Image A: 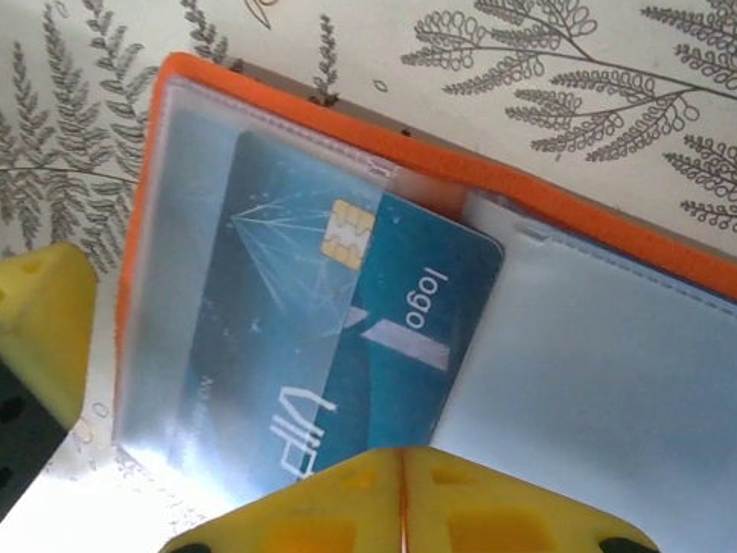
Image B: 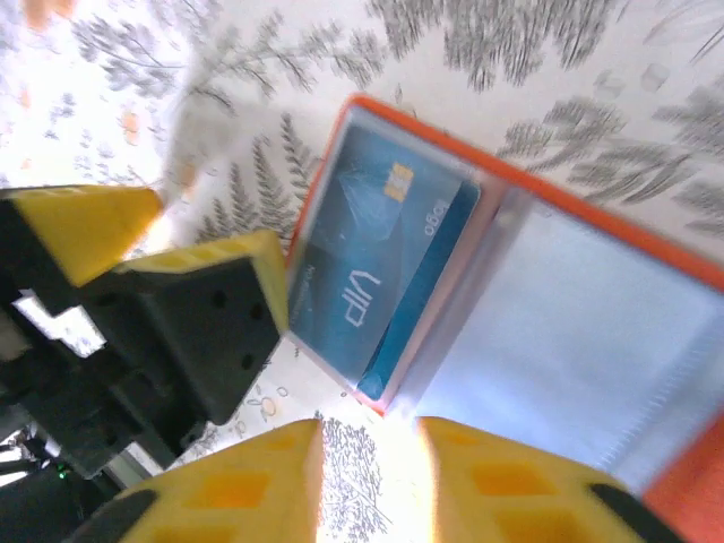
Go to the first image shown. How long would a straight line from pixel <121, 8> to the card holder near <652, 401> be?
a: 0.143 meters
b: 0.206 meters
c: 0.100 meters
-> a
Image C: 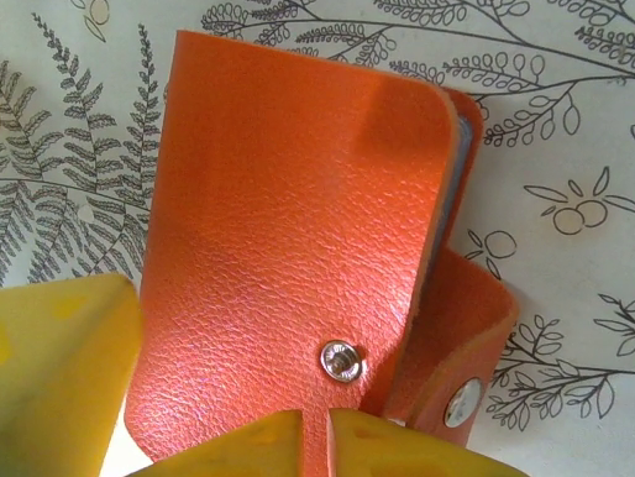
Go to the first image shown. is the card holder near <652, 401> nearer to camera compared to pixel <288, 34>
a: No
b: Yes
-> b
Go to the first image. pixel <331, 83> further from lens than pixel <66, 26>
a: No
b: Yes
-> a
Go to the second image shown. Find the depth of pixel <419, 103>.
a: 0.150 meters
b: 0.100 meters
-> a
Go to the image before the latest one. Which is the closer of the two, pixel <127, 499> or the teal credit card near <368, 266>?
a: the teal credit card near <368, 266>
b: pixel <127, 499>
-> b
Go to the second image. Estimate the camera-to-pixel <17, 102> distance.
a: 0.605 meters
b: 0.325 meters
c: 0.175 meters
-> b
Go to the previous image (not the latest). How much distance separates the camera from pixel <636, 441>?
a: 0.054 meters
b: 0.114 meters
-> b
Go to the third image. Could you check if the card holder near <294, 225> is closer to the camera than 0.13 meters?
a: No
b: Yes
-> b
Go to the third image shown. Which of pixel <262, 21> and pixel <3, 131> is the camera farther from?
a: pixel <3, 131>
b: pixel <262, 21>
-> a
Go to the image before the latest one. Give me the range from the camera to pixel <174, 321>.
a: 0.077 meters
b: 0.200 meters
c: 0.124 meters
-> c
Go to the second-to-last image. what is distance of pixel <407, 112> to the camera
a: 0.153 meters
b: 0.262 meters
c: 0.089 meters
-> a
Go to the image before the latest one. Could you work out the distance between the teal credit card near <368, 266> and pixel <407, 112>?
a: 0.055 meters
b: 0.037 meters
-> a
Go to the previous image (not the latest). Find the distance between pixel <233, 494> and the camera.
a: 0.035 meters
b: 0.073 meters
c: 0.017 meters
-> b
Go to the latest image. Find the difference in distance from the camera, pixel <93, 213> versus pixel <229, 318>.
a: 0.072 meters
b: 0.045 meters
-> b
